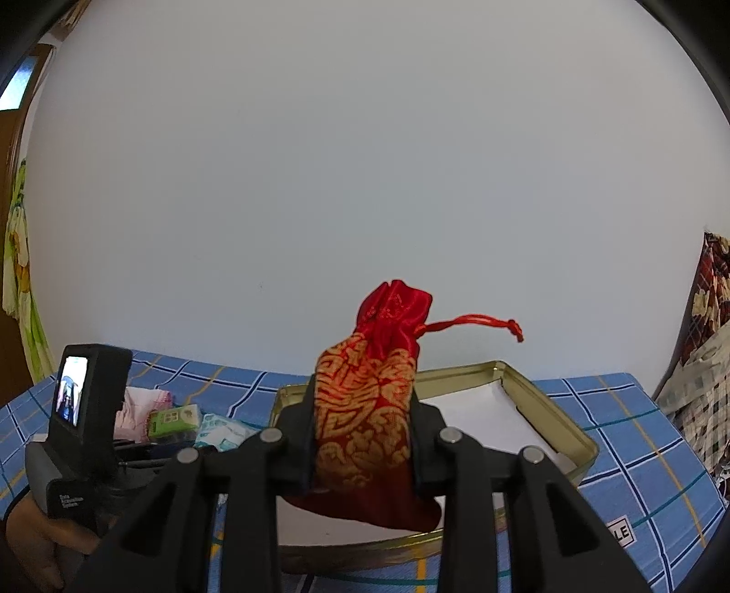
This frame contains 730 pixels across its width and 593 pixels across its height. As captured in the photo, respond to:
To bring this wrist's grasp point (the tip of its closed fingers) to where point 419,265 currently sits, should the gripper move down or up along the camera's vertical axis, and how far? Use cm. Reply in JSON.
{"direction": "up", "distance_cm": 8.7}

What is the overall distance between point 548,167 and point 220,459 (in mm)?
421

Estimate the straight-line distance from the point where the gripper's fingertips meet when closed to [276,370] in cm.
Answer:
33.5

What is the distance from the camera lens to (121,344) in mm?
499

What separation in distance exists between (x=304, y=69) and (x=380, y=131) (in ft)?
0.481

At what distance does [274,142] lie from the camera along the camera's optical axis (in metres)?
0.318

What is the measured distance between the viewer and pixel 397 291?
0.122m

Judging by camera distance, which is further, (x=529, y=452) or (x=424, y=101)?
(x=424, y=101)

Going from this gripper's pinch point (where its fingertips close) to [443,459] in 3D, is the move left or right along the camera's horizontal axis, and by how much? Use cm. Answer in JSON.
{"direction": "right", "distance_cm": 2.4}

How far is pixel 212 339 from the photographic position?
1.424 feet

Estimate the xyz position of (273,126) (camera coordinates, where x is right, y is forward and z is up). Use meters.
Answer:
(-0.111, 0.310, 0.240)

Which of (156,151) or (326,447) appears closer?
(326,447)

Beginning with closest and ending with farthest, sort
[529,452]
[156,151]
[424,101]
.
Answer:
[529,452] < [424,101] < [156,151]

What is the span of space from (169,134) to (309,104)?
25.8 centimetres

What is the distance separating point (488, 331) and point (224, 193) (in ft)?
1.396

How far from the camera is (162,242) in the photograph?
392 millimetres

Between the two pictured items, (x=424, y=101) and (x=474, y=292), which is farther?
(x=474, y=292)

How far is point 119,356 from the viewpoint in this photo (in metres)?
0.113

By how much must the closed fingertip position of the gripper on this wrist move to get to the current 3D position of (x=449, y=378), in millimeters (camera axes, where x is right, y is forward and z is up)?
(120, 211, -59)

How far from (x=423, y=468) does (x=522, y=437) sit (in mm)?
278

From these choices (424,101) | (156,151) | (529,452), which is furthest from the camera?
(156,151)

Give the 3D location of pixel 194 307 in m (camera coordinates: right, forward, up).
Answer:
(-0.274, 0.421, -0.005)

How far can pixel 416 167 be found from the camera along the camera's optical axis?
30.6cm

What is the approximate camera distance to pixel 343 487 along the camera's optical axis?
73 mm

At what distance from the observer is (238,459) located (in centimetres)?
6.5

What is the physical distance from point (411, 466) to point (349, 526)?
0.177 m

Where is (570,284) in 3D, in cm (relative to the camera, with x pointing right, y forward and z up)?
(31.2, 32.0, 3.0)
